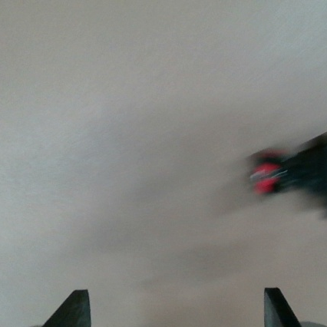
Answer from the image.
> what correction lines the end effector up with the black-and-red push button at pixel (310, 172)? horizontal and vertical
8.2 cm right / 6.5 cm up
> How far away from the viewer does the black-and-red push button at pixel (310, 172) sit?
18.6 cm
